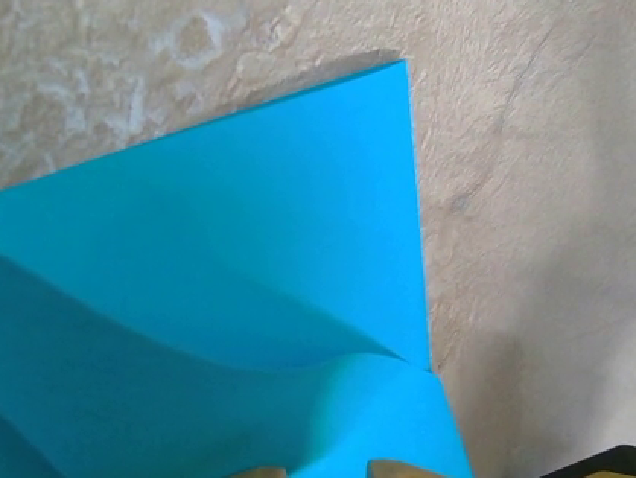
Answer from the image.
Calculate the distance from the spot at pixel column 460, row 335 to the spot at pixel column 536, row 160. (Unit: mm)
My estimate is 43 mm.

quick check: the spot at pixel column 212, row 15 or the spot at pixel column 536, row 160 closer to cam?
The spot at pixel column 212, row 15 is closer to the camera.

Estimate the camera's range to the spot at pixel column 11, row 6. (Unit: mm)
55 mm.

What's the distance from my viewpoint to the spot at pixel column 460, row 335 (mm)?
It's about 125 mm away.

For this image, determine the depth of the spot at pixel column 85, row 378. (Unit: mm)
64 mm, roughly.

